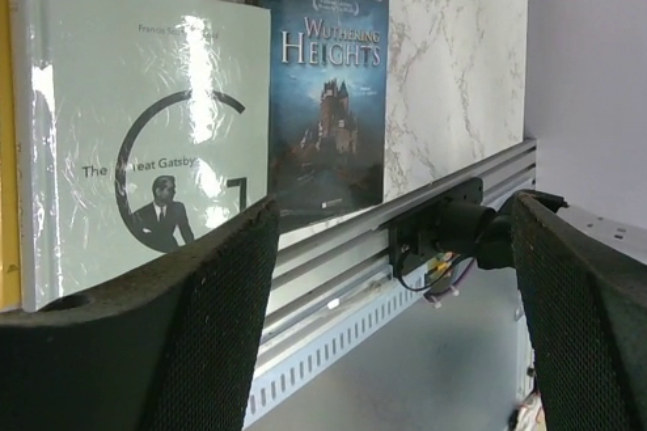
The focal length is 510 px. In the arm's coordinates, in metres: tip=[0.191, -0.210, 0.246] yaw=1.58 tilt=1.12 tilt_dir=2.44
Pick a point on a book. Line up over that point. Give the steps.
Book: at (142, 83)
Where the gripper would land: (87, 148)
Offset right in the image ≈ 0.031 m
Offset up in the image ≈ 0.034 m
Image right, in the arm's axes = (cos(yaw), sin(yaw)) = (cos(1.58), sin(1.58)) = (-0.009, 1.000)
Image up, in the arm's axes = (-sin(yaw), cos(yaw)) = (-1.000, -0.009)
Move = offset right × image right + offset up × image up = 0.031 × (-0.009, 1.000) + 0.034 × (-1.000, -0.009) = (-0.034, 0.031) m
Target = tip + move = (0.191, -0.210) + (-0.034, 0.031) = (0.157, -0.179) m
Length of the move = √((-0.034)² + 0.031²) = 0.046 m
Lined up to begin with (within 0.02 m)? 0.046 ≥ 0.02, so no
